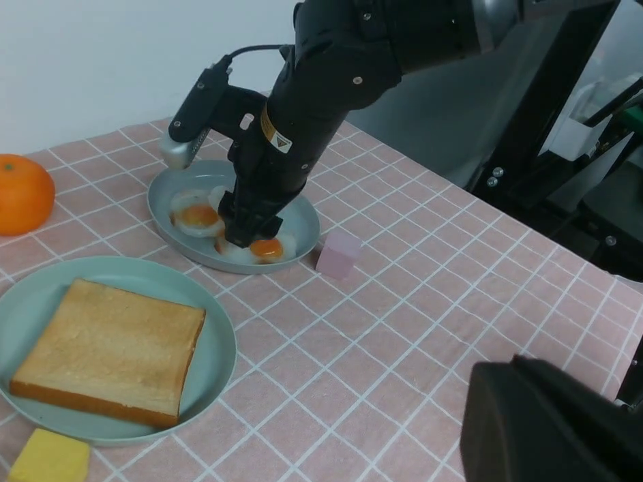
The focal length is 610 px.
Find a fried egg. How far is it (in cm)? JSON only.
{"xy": [271, 251], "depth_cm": 62.3}
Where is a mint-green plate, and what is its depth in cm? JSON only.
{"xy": [23, 311], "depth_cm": 50.4}
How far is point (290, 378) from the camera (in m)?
0.540
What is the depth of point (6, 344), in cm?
47.4
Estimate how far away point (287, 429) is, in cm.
49.6
